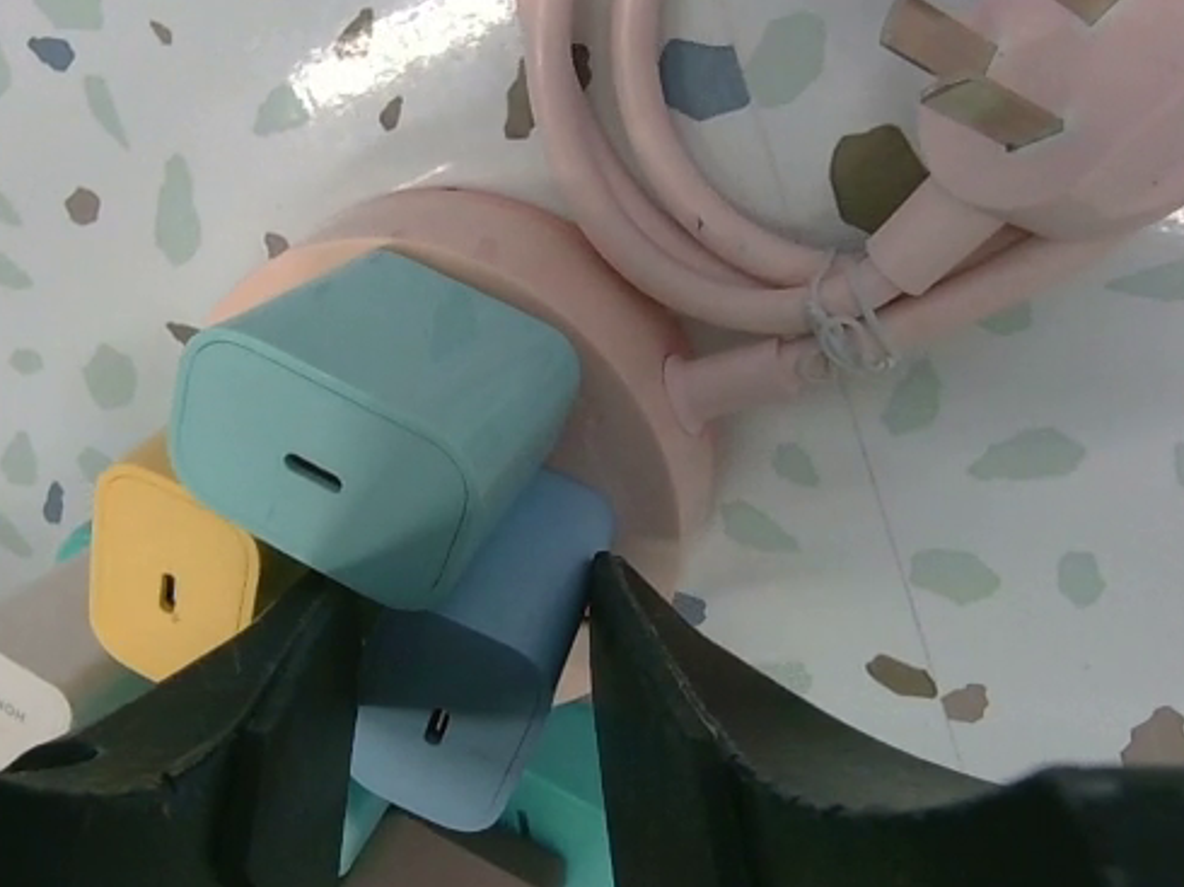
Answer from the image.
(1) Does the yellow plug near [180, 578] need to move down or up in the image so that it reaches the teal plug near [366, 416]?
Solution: Up
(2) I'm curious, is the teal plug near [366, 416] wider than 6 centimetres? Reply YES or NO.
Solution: NO
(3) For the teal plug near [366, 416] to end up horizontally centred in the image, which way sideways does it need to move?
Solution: Right
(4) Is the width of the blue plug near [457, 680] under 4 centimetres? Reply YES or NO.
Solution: YES
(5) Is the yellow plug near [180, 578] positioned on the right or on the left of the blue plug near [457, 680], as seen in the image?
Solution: Left
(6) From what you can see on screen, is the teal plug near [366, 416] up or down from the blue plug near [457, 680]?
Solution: Up
